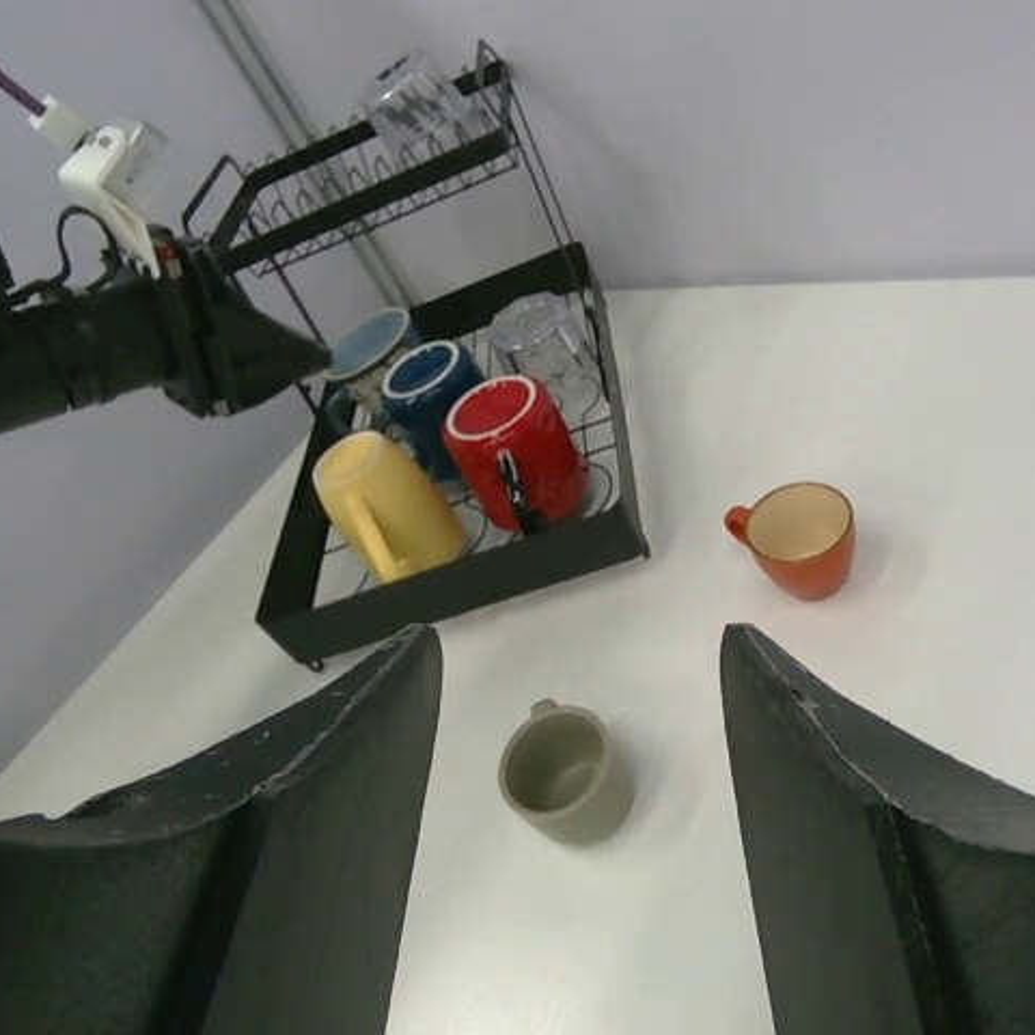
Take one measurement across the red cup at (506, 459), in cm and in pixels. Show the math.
True size ≈ 8.1 cm
Opposite edges: (467, 481), (565, 427)
Apparent size = √((565 − 467)² + (481 − 427)²) = 112 px
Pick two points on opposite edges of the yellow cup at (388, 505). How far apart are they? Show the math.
True size ≈ 7.2 cm
Opposite edges: (348, 538), (425, 476)
Apparent size = √((425 − 348)² + (538 − 476)²) = 99 px
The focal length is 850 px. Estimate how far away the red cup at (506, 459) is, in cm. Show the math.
Depth = focal length × true size / apparent size = 850 × 8.1 / 112 = 61.5 cm
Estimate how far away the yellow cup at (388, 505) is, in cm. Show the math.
Depth = focal length × true size / apparent size = 850 × 7.2 / 99 = 61.8 cm
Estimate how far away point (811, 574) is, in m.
0.495
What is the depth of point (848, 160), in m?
0.667
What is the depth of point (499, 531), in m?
0.657
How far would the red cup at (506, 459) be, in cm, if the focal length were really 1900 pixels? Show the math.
Depth = focal length × true size / apparent size = 1900 × 8.1 / 112 = 137.4 cm
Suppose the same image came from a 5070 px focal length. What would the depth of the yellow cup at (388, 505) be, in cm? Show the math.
Depth = focal length × true size / apparent size = 5070 × 7.2 / 99 = 368.7 cm
